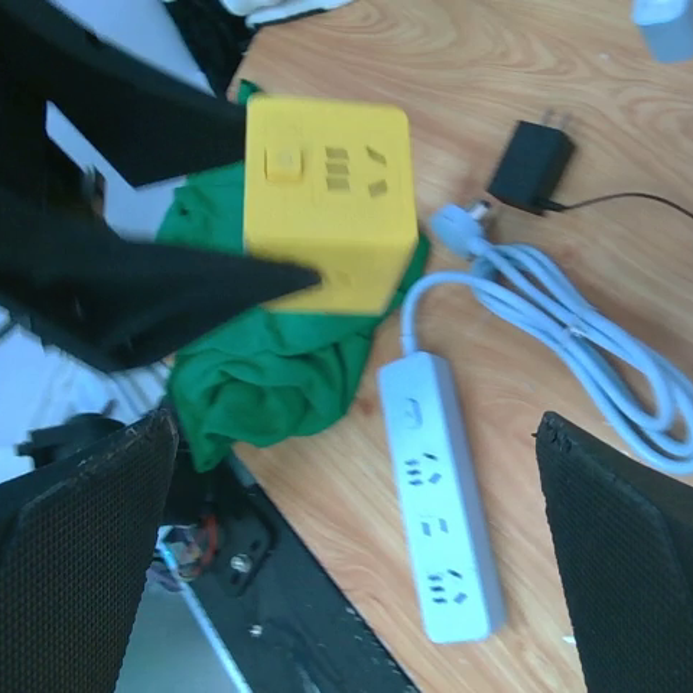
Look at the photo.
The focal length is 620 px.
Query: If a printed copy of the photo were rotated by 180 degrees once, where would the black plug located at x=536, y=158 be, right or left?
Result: left
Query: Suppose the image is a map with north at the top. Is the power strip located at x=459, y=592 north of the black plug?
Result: no
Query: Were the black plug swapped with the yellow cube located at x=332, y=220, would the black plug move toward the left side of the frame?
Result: yes
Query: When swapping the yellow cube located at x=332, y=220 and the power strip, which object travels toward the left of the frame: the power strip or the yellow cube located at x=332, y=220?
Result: the power strip
